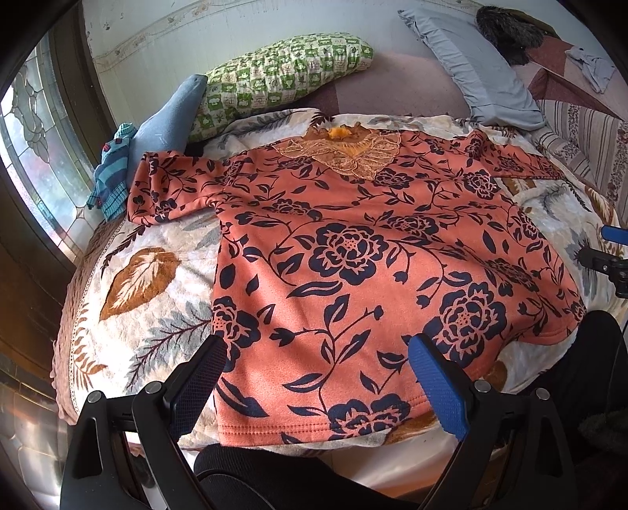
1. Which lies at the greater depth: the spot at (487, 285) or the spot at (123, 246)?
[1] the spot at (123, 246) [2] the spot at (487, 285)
1
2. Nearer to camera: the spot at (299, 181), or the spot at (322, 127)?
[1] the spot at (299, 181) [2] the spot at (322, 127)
1
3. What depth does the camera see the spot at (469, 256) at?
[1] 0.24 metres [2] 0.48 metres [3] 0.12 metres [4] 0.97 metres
1
